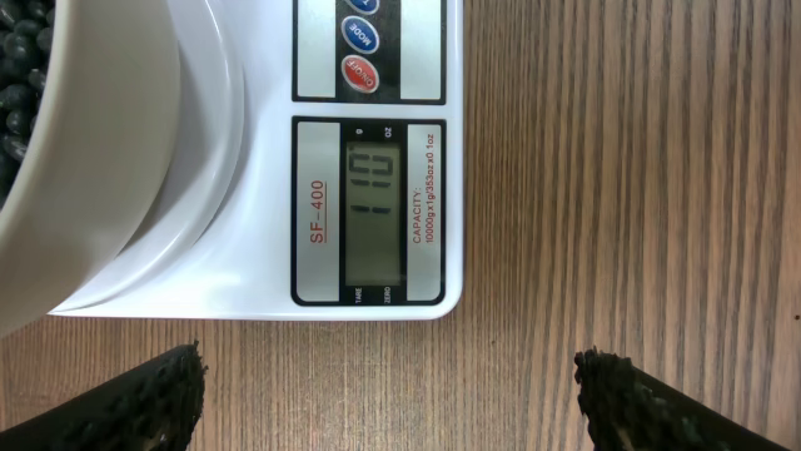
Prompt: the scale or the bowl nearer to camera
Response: the bowl

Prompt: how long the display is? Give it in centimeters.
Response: 5.1 cm

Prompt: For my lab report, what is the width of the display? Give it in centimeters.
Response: 1.9 cm

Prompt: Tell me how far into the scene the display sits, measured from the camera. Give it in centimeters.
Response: 14.7 cm

